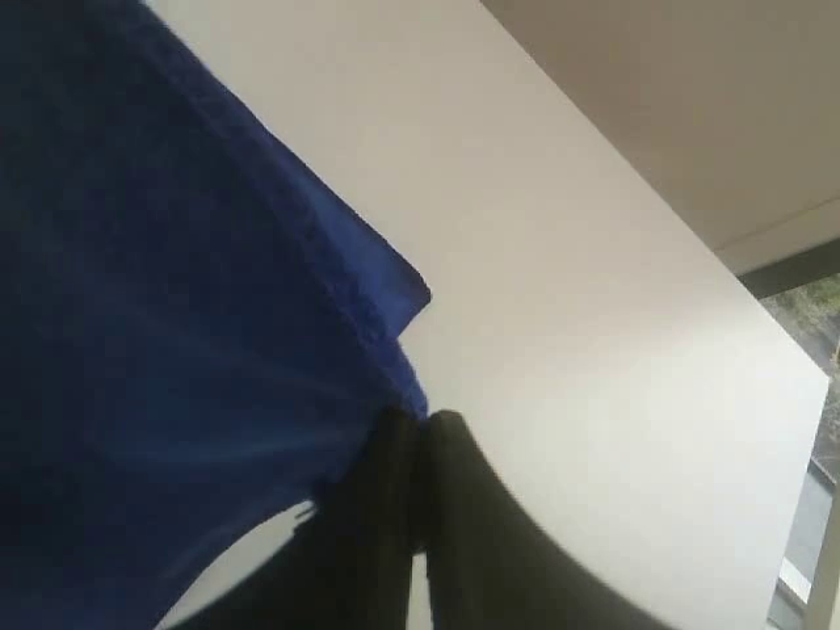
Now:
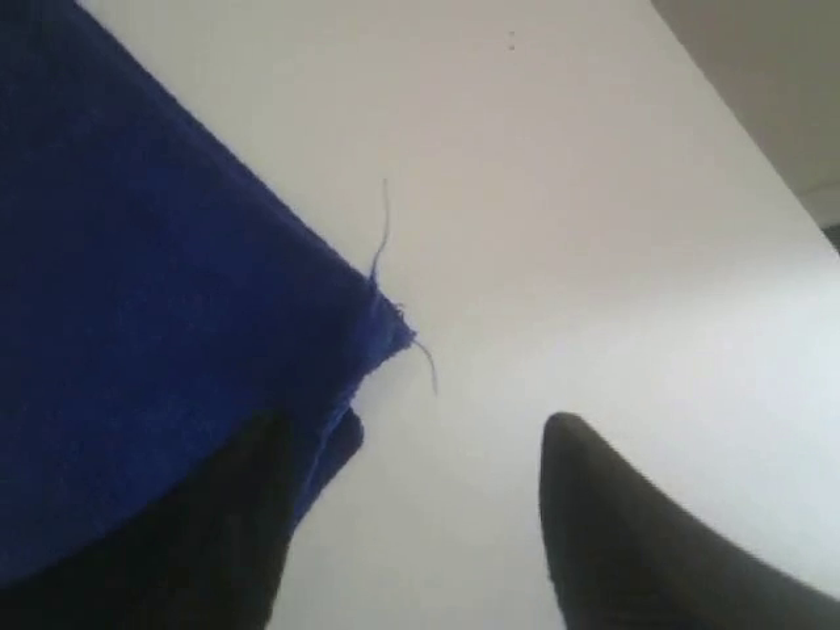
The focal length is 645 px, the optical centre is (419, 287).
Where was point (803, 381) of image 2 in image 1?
[665, 308]
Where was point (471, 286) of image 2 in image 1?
[472, 238]
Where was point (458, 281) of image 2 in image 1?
[465, 236]
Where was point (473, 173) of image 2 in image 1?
[472, 188]
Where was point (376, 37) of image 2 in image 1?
[424, 126]
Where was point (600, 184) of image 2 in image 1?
[539, 196]
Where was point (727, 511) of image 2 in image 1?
[613, 364]
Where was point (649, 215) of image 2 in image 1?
[567, 213]
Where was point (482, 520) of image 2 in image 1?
[479, 341]
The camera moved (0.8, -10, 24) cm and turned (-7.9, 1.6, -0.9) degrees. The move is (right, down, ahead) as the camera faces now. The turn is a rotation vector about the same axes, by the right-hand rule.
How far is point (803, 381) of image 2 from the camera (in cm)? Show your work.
Match in image 1: (665, 308)
Lens distortion: small
Without the rotation = (665, 308) rotated by (7.9, -1.6, 0.9) degrees = (646, 223)
Disparity in y = 223 - 381 = -158 px
Pixels from centre = 223 - 287 = -64 px
Depth = (focal length × move down - pixels from centre × move ahead) / disparity = (645 × (-10) - (-64) × 24) / (-158) = (-6450 - (-1536)) / (-158) = -4914 / (-158) = 31.1 cm
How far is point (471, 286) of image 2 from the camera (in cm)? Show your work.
Match in image 1: (472, 238)
Lens distortion: small
Without the rotation = (472, 238) rotated by (7.9, -1.6, 0.9) degrees = (456, 148)
Disparity in y = 148 - 286 = -138 px
Pixels from centre = 148 - 287 = -139 px
Depth = (focal length × move down - pixels from centre × move ahead) / disparity = (645 × (-10) - (-139) × 24) / (-138) = (-6450 - (-3336)) / (-138) = -3114 / (-138) = 22.6 cm
